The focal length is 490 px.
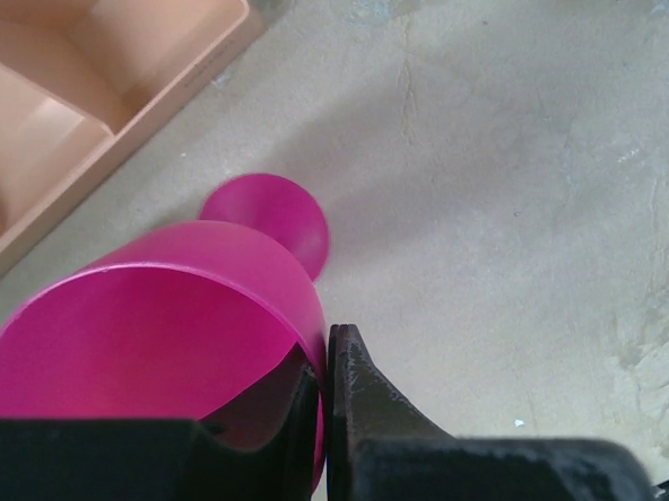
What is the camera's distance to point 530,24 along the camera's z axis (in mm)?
237

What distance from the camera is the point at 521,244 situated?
0.27 metres

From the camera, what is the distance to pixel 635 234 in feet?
0.88

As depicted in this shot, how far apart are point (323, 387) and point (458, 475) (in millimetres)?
82

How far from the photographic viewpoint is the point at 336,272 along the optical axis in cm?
28.0

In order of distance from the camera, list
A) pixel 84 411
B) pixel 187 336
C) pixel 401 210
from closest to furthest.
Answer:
pixel 84 411 → pixel 187 336 → pixel 401 210

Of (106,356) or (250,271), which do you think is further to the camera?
(106,356)

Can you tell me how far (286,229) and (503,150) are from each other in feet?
0.41

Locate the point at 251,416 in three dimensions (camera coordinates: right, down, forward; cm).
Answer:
(-1.4, 2.8, 8.2)

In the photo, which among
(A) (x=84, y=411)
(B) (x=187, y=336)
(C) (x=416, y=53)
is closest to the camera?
(A) (x=84, y=411)

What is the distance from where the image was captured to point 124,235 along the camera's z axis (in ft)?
0.91

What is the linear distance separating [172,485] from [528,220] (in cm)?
26.5

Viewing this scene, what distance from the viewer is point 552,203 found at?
0.865 ft

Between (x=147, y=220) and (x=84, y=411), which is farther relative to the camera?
(x=147, y=220)

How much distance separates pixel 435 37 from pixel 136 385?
20.6 centimetres

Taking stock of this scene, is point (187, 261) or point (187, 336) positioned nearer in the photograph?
point (187, 261)

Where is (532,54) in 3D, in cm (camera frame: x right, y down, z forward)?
(10.1, -10.0, 24.2)

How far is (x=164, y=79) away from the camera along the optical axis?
0.25m

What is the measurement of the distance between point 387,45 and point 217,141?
0.10 metres

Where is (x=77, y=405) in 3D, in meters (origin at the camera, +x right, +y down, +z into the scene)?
(-0.076, 0.046, 0.146)

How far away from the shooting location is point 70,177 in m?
0.23

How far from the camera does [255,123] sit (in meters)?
0.26

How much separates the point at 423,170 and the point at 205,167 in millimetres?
117
